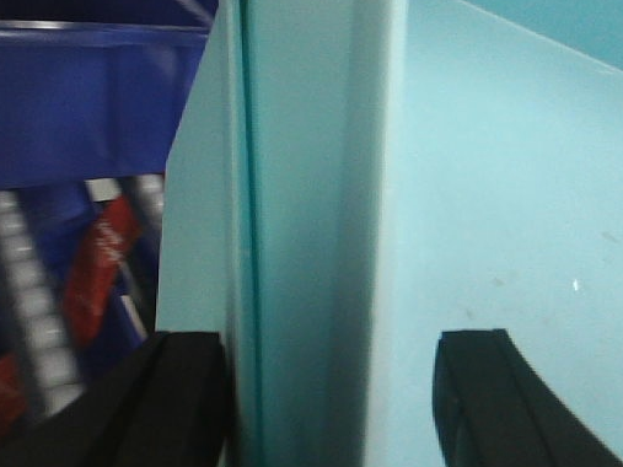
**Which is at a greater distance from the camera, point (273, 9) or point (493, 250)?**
Point (493, 250)

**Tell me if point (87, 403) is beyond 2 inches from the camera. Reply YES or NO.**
YES

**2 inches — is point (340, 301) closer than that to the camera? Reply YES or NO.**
NO

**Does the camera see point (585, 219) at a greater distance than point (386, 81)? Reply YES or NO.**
YES

